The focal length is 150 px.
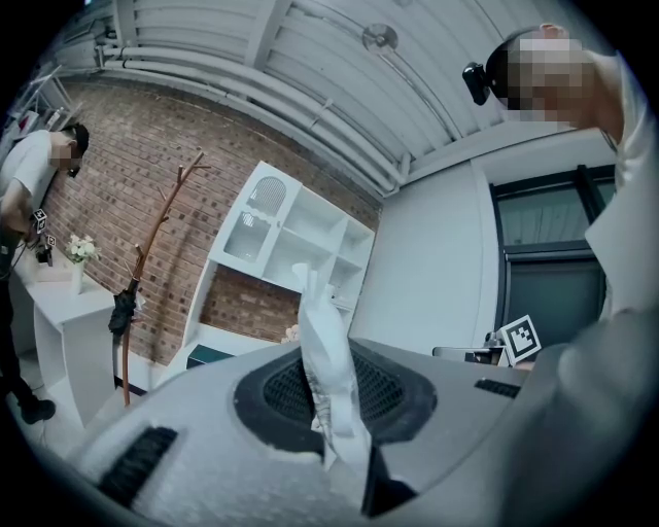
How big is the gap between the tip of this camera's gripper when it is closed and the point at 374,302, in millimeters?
1398

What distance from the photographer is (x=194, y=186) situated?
84.9cm

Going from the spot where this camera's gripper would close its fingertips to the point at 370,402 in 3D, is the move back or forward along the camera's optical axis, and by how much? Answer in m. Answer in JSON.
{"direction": "back", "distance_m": 0.038}

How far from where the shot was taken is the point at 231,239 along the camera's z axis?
0.735 metres

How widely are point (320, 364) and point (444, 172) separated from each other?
6.556 feet

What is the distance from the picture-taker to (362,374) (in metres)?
0.083

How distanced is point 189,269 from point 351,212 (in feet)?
4.929

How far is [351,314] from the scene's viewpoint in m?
1.125

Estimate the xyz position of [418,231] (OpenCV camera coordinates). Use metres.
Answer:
(0.831, -0.305, 1.333)

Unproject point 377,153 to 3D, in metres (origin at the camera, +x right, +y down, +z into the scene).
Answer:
(0.412, -0.962, 1.166)

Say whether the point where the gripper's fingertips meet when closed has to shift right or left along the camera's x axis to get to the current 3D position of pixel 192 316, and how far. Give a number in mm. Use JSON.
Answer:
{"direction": "left", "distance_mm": 731}

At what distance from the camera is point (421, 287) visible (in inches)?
43.99

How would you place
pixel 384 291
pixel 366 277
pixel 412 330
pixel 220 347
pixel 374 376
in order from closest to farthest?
pixel 374 376, pixel 220 347, pixel 412 330, pixel 384 291, pixel 366 277

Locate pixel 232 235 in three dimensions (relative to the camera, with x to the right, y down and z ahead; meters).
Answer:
(-0.520, -0.150, 0.738)

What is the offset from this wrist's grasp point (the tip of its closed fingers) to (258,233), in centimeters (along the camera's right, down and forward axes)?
(-40.5, -22.2, 70.3)

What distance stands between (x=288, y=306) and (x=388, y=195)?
5.103 feet

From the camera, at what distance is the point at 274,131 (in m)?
1.172

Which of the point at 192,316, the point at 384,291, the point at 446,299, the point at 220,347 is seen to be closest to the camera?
the point at 192,316

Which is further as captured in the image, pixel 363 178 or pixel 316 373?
pixel 363 178

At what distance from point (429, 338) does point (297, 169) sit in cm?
174.7

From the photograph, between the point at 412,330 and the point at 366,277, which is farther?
the point at 366,277

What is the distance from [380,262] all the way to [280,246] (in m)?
0.993

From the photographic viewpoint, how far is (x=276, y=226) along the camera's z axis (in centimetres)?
85.0

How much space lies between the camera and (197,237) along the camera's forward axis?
873mm

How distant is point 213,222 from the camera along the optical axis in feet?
3.062

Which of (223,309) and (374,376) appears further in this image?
(223,309)

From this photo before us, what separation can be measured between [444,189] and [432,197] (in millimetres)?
134
